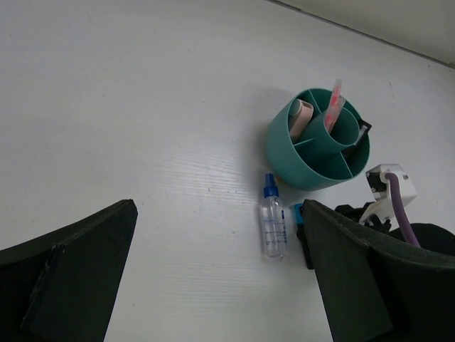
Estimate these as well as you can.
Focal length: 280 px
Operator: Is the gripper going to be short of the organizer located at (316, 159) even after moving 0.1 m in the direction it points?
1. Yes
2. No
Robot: 1
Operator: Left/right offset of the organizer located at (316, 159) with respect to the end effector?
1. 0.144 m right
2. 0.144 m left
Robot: 1
